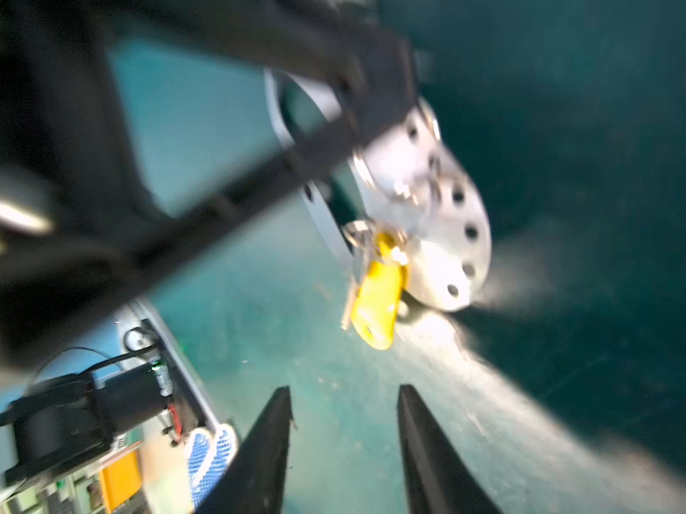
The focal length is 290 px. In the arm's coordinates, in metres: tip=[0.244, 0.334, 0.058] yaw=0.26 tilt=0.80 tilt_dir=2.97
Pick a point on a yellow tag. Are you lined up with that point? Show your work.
Yellow tag: at (374, 315)
Where the gripper would land, going straight down: (405, 346)
Offset right in the picture: about -0.002 m
Offset up in the picture: about 0.020 m
Picture right, in the arm's axes = (cos(yaw), sin(yaw)) = (cos(0.26), sin(0.26)) = (0.966, 0.257)
Picture up, in the arm's axes = (-sin(yaw), cos(yaw)) = (-0.257, 0.966)
Move = offset right * picture right + offset up * picture up = -0.002 * (0.966, 0.257) + 0.020 * (-0.257, 0.966) = (-0.007, 0.019) m
New position = tip + move = (0.244, 0.334) + (-0.007, 0.019) = (0.237, 0.353) m
Distance to move = sqrt((-0.007)^2 + 0.019^2) = 0.02025 m
Lined up (within 0.02 m)? 0.02025 >= 0.02, so no
